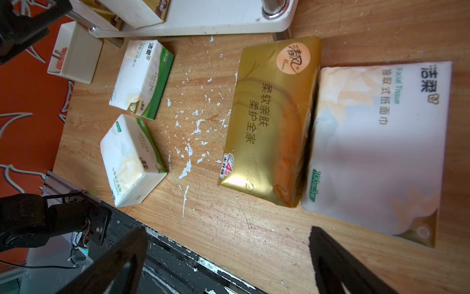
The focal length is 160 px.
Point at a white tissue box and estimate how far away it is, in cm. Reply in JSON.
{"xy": [134, 167], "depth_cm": 27.3}
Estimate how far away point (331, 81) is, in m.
0.159
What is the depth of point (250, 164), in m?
0.160
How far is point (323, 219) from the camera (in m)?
0.190
